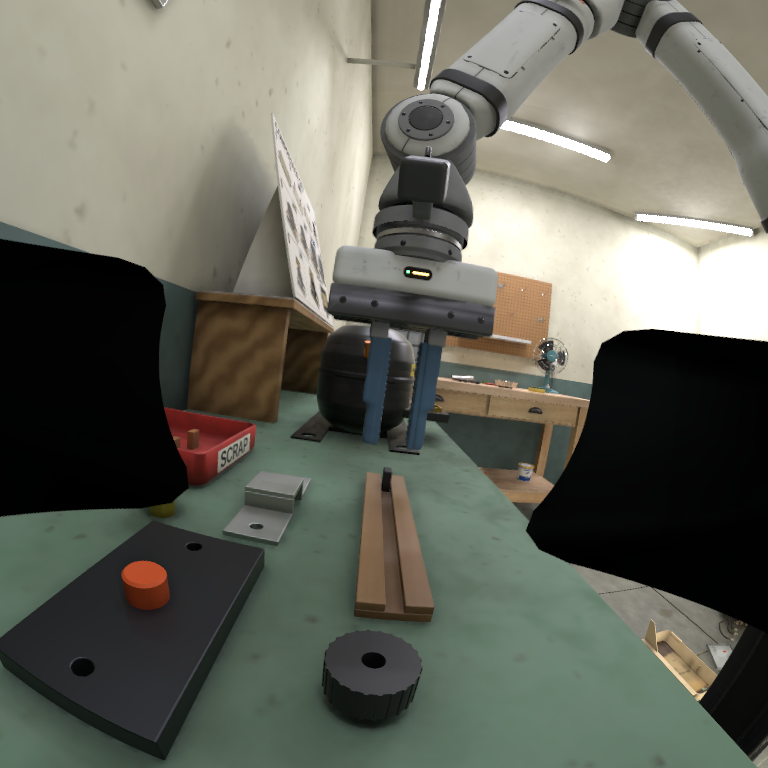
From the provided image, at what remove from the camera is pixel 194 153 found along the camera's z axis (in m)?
0.353

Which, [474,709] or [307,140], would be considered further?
[307,140]

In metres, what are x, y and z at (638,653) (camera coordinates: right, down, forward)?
(0.099, 0.105, 0.093)

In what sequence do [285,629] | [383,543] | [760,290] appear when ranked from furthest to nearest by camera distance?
1. [760,290]
2. [383,543]
3. [285,629]

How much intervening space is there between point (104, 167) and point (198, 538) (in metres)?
0.310

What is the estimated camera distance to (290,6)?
0.427m

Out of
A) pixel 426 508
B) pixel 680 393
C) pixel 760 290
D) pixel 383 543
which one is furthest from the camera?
pixel 760 290

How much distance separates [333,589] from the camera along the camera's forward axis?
5.47 inches

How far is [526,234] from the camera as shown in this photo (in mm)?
2662

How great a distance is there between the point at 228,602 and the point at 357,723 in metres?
0.059

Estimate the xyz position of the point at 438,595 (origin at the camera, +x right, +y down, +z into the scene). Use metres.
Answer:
(0.024, 0.092, 0.143)

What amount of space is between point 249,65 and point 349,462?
23.25 inches

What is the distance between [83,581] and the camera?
8.6 centimetres

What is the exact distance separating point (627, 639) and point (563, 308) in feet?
9.881

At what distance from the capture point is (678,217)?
7.533 ft

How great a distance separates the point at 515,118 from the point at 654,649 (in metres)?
2.828

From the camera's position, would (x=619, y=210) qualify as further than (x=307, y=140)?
Yes

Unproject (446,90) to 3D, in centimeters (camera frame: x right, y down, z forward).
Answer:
(4.8, -22.4, 21.9)

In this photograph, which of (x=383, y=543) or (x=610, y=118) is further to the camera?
(x=610, y=118)

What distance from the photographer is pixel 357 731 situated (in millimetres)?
68

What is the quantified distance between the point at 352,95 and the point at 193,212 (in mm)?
1327

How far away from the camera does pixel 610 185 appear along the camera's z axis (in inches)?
89.65

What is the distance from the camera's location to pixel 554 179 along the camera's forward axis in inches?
96.86
